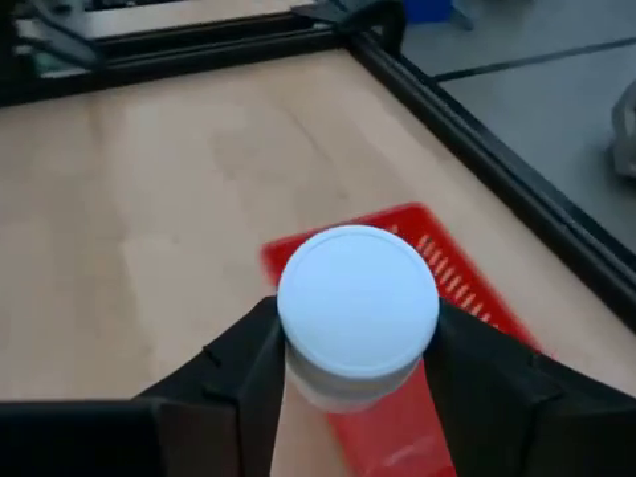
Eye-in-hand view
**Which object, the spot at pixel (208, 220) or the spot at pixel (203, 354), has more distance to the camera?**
spot at pixel (208, 220)

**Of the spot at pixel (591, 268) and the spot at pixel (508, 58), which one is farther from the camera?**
spot at pixel (508, 58)

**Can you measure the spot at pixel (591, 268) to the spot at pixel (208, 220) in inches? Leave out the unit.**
11.3

